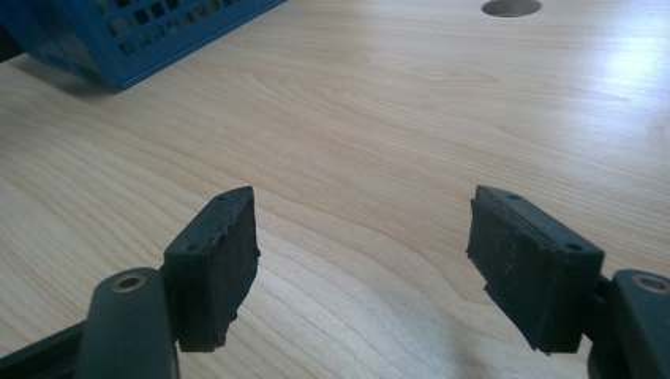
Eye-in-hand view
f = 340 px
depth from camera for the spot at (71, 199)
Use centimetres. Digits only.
21.6
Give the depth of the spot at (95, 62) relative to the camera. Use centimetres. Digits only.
30.3
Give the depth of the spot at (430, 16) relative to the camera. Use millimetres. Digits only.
331
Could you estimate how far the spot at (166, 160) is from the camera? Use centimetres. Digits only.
23.0
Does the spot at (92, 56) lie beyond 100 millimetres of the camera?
yep
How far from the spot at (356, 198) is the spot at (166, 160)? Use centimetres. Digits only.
13.6
